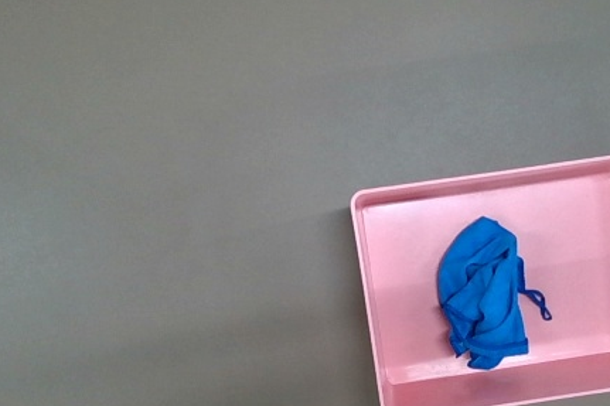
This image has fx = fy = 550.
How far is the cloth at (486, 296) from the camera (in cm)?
63.1
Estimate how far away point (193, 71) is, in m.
0.604
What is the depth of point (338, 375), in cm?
65.1
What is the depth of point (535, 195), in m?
0.633
